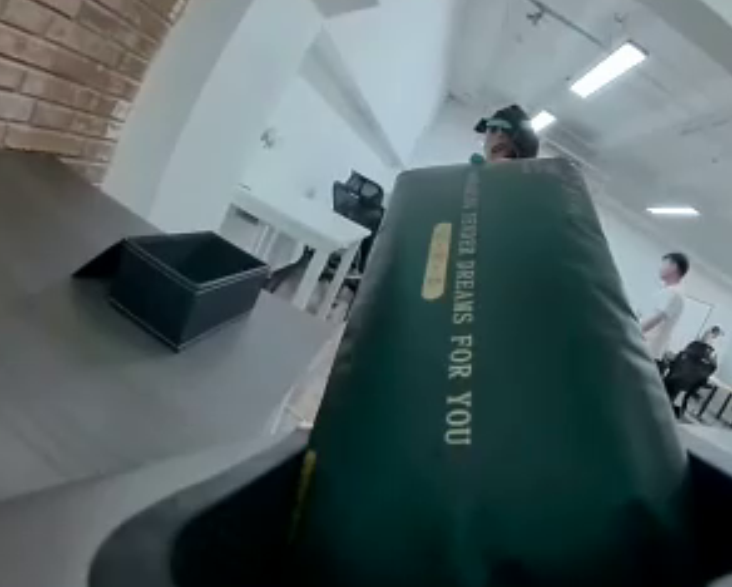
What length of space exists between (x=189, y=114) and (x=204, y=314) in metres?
0.701

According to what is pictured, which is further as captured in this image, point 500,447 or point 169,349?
point 169,349

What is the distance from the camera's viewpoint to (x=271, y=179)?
81.09 inches

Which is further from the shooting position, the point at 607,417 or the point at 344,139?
the point at 344,139

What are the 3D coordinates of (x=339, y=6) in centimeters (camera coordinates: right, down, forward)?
(-14.4, -95.5, 111.0)

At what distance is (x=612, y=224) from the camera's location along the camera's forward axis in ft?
14.455

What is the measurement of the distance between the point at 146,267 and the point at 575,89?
3686mm

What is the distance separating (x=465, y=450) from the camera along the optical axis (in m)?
0.084

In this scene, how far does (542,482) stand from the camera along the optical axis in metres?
0.072

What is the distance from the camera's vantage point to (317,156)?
2.494m

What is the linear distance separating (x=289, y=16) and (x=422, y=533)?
4.305ft

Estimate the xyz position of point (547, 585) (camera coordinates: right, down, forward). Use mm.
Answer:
(31, 59, 59)

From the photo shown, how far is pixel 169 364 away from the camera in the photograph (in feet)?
1.418

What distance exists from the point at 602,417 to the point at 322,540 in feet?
0.234

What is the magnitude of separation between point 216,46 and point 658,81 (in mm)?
3490

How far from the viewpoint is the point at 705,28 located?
764 millimetres

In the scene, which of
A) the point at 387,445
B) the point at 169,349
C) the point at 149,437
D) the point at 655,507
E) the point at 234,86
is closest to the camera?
the point at 655,507

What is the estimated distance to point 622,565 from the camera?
0.055m

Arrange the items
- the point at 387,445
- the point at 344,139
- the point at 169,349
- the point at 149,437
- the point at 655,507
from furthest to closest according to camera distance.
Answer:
the point at 344,139, the point at 169,349, the point at 149,437, the point at 387,445, the point at 655,507

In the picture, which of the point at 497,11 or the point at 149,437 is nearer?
the point at 149,437

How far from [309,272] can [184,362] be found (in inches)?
45.88

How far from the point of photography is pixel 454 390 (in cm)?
9.5

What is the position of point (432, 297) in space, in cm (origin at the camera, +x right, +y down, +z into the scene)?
(1.9, 0.1, 11.0)
